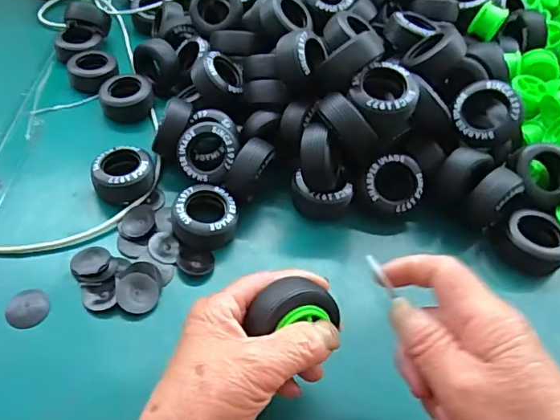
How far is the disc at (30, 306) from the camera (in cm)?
34.2
